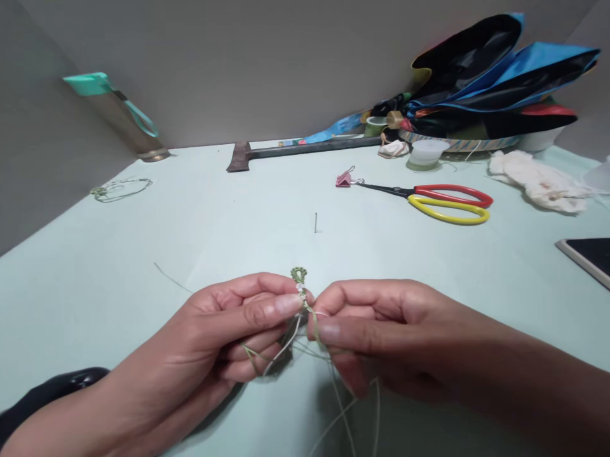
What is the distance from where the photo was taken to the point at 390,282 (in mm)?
126

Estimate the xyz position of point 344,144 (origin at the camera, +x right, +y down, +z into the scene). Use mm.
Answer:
(77, -218, 392)

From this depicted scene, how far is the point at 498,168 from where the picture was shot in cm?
29.5

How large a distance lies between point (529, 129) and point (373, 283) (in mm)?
403

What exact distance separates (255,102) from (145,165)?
1.491 feet

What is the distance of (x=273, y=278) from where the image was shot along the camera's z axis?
139mm

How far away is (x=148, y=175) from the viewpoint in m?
0.38

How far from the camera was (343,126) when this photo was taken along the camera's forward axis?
1.335ft

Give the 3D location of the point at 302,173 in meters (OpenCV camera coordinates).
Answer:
(-0.005, -0.126, 0.343)

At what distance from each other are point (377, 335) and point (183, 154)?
548 mm

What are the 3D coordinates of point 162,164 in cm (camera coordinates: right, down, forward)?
(-30.3, -18.1, 41.3)

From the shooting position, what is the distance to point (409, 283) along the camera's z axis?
0.12m

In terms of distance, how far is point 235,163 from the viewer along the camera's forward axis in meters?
0.37

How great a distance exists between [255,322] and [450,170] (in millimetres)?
381

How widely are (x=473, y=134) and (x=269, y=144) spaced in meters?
0.37

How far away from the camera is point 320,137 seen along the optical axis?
42.5 cm

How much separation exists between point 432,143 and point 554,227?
0.20 m

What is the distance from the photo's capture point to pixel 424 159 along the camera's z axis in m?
0.31
